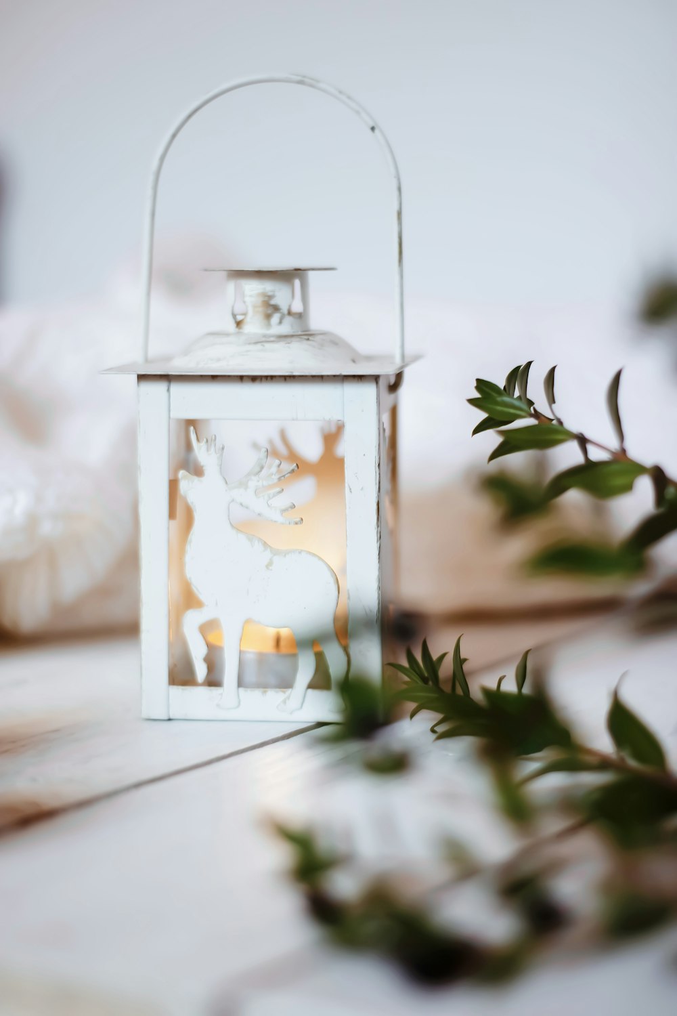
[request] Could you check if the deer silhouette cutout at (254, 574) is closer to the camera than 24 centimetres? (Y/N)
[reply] N
